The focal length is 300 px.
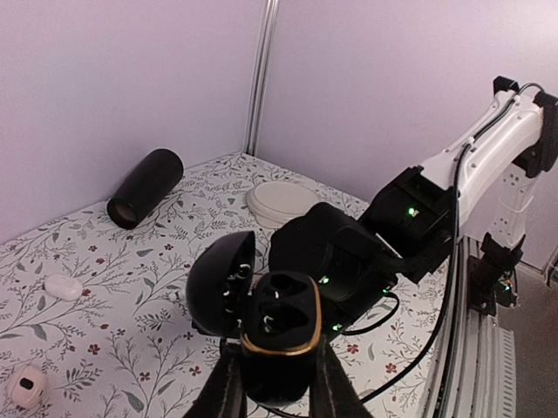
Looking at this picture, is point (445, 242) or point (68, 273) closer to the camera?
point (445, 242)

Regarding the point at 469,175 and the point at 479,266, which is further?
the point at 479,266

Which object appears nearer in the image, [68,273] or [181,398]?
[181,398]

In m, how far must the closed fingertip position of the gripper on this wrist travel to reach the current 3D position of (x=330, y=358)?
0.026

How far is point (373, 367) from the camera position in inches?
13.74

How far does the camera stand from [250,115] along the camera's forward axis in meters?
0.944

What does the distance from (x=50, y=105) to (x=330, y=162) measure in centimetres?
73.6

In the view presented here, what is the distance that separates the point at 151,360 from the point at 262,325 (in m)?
0.319

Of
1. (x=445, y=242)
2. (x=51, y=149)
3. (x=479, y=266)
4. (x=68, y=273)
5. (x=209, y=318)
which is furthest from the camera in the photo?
(x=479, y=266)

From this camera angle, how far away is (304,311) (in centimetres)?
8.3

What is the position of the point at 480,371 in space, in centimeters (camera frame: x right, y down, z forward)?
(31.8, 26.0, 33.7)

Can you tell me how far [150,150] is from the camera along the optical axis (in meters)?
0.664

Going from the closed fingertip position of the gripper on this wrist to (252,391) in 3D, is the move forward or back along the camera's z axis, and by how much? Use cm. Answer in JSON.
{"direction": "back", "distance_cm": 2.6}

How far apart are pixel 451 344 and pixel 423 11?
2.427 feet

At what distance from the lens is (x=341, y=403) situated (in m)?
0.057

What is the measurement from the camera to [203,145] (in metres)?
0.824

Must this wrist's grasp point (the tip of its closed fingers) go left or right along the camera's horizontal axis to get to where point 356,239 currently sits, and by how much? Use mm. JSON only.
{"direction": "right", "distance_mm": 57}

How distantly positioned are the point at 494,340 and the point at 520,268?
347mm

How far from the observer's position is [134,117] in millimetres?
588

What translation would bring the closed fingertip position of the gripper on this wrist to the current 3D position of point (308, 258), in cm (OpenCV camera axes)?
(2.2, -1.4, 11.5)

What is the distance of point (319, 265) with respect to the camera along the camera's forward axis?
0.654 ft

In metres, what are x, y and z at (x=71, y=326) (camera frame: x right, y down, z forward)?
(-0.280, 0.165, 0.315)

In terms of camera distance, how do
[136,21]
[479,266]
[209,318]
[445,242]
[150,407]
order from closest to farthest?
[209,318] < [445,242] < [150,407] < [136,21] < [479,266]

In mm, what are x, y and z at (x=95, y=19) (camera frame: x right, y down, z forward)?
(-336, -344, 406)

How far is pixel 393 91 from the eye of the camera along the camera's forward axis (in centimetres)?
70.0

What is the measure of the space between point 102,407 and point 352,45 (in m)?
0.902

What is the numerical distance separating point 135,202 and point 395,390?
0.519 metres
